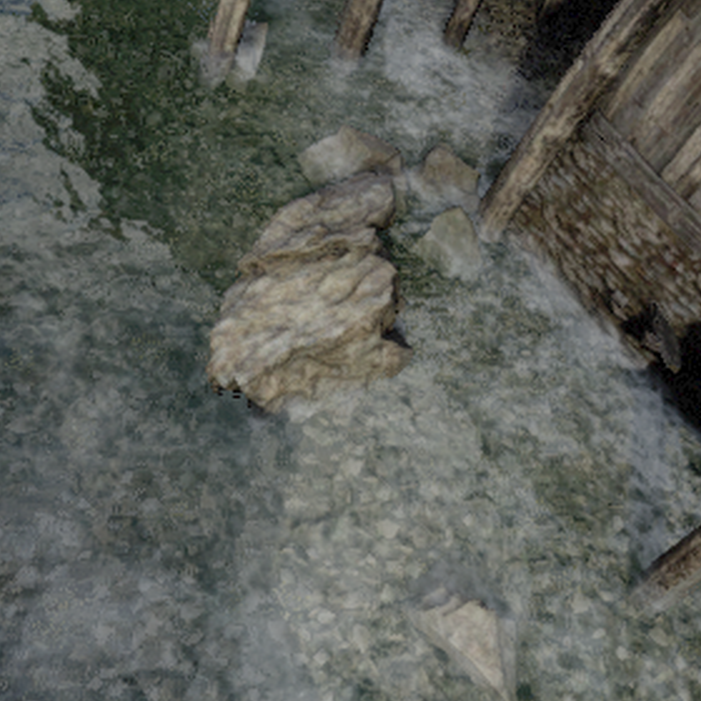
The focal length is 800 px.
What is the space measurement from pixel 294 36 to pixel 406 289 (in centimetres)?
589

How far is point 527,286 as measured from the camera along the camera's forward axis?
38.3 ft

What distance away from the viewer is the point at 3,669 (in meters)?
7.90

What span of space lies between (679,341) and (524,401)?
2.19 m

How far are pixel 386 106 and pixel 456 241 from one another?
3529 mm

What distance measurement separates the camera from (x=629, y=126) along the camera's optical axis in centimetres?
964

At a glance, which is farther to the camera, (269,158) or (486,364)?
(269,158)

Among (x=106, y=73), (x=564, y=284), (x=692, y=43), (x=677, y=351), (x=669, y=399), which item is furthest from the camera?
(x=106, y=73)

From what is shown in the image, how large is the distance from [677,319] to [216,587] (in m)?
6.30

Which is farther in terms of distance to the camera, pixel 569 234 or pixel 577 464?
pixel 569 234

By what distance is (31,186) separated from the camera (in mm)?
10971

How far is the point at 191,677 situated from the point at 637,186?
731 centimetres

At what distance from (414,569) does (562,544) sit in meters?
1.84

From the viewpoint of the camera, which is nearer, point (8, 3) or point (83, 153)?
point (83, 153)

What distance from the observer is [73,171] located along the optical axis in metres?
11.3

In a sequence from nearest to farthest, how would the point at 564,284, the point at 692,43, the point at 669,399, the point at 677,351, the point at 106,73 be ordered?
the point at 692,43 < the point at 677,351 < the point at 669,399 < the point at 564,284 < the point at 106,73

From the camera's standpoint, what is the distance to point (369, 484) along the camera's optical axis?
9.54 m

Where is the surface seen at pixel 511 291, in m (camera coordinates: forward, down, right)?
(11.52, -0.90, 2.40)

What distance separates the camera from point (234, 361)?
8670 millimetres

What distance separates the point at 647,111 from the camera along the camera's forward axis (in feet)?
30.7

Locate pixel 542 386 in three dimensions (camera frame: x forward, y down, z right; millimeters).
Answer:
(10769, 441, 2623)

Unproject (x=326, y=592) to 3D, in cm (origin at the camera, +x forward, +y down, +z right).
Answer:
(883, 237, -16)

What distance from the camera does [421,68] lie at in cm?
1420
